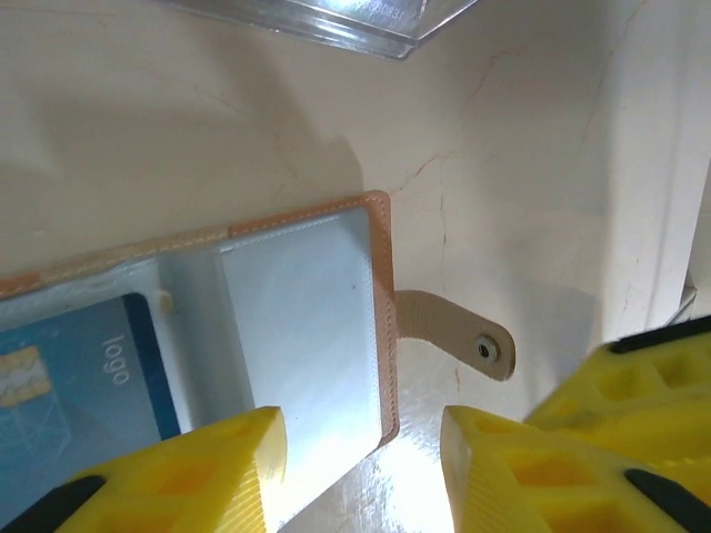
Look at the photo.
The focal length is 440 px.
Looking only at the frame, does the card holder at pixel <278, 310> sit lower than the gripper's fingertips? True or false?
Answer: False
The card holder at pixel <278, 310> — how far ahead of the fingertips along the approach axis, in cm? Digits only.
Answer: 3.6
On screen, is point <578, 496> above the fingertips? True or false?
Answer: False
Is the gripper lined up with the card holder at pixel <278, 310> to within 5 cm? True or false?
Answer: True
